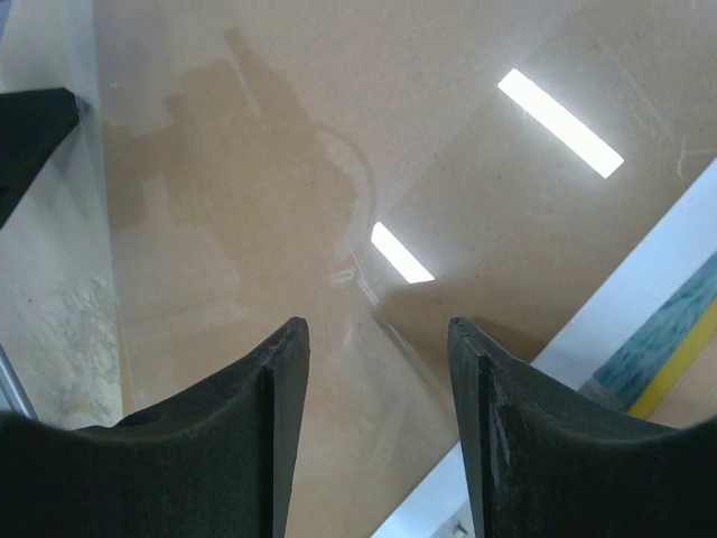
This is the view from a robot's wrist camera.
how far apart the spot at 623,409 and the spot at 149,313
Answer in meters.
0.203 meters.
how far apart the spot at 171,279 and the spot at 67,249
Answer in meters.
0.089 meters.
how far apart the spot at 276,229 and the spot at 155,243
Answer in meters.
0.075 meters.
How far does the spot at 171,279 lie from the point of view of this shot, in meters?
0.223 meters.
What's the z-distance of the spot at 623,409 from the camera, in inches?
4.9 inches.
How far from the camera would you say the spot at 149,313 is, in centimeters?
23.6 centimeters.
